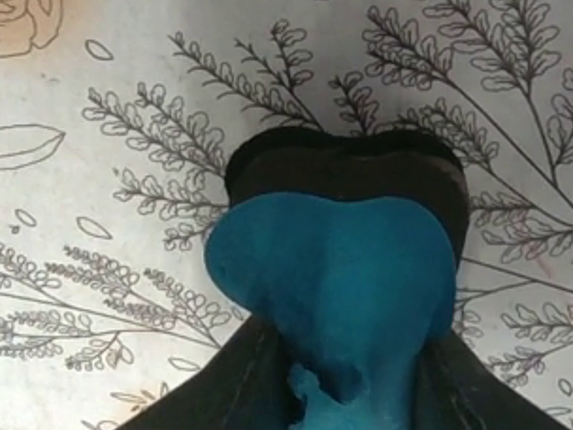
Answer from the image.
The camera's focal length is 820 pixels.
Is the eraser at [340, 268] or is the spot at [523, 291] the farther one from the camera?

the spot at [523, 291]

The spot at [130, 99] is how far from the camera? I need it in inches.

5.5 inches

Range to the spot at [436, 232]? I need it in inches.

4.4 inches

How much distance separates the camera from the spot at [360, 229]? I need it in inches.

4.5 inches

